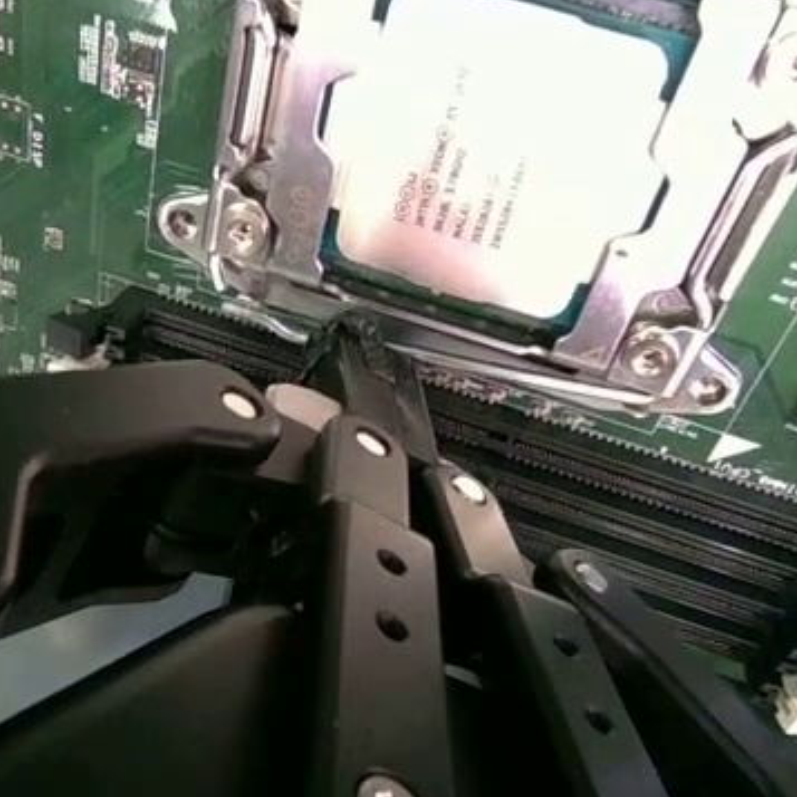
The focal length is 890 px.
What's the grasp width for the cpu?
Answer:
That'd be about 4.9 centimeters.
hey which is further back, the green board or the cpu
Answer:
That's the green board.
